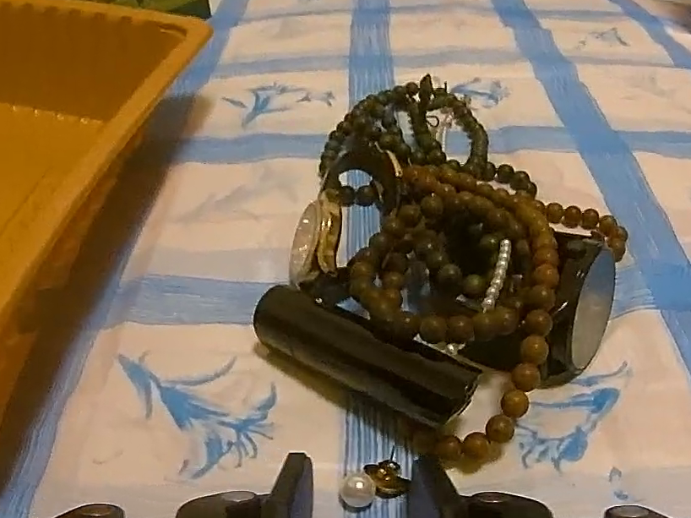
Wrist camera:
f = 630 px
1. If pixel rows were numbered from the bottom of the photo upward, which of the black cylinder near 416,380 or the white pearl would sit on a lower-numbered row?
The white pearl
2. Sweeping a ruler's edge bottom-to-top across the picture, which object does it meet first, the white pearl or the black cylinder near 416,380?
The white pearl
